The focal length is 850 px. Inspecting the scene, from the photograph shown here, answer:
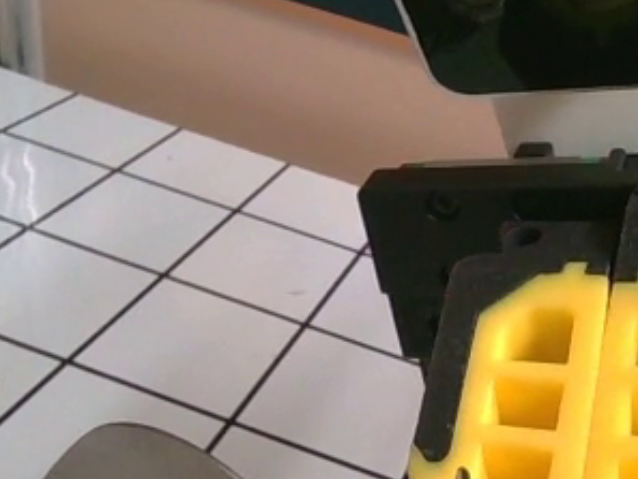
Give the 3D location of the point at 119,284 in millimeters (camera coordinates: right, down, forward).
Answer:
(-123, 30, 560)

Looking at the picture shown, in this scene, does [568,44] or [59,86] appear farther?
[59,86]

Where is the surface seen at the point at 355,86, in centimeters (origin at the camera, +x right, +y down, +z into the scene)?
(3.4, -12.9, 74.9)

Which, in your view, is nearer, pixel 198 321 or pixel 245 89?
pixel 198 321

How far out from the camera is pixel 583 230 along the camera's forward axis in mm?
139

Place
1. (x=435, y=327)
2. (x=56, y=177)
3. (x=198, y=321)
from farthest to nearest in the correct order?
1. (x=56, y=177)
2. (x=198, y=321)
3. (x=435, y=327)

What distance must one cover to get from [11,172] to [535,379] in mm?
601

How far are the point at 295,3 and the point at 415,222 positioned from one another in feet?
2.019

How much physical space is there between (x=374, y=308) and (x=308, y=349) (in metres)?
0.065

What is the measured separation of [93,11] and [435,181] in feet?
2.400

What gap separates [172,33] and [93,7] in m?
0.080

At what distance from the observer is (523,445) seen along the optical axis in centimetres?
11.3

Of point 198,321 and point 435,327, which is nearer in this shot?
point 435,327

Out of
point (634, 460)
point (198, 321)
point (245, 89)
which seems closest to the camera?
point (634, 460)

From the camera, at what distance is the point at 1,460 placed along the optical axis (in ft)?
1.408

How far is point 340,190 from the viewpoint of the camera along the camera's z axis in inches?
27.65

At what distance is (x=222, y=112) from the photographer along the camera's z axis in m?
0.810

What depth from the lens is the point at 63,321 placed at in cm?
52.5

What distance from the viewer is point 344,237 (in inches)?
25.26

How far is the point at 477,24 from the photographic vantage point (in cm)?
12.7

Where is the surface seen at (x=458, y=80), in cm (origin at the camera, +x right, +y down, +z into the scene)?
(2.2, -2.5, 13.5)

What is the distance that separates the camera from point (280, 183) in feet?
2.296

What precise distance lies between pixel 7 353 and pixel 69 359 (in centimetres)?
3.3
